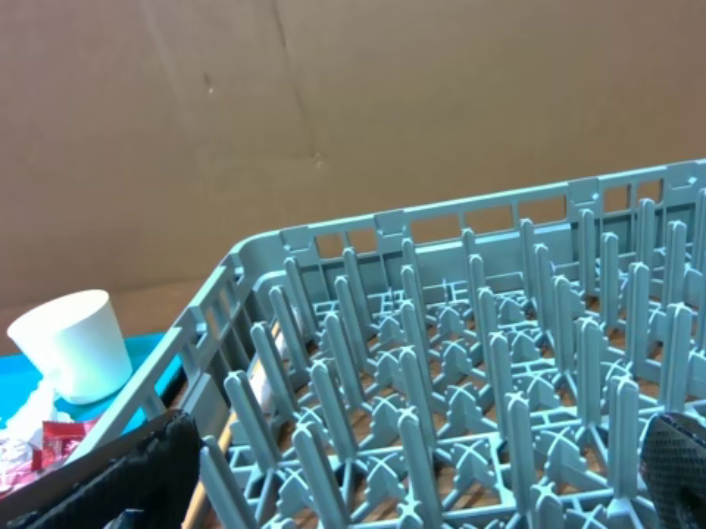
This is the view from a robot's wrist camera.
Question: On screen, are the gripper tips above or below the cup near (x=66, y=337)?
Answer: below

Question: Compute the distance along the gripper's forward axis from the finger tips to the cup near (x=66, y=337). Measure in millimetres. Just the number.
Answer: 251

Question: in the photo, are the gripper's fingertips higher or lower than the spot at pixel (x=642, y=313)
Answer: lower

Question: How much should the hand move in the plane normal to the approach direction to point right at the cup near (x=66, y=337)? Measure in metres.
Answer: 0.290 left, 0.144 down

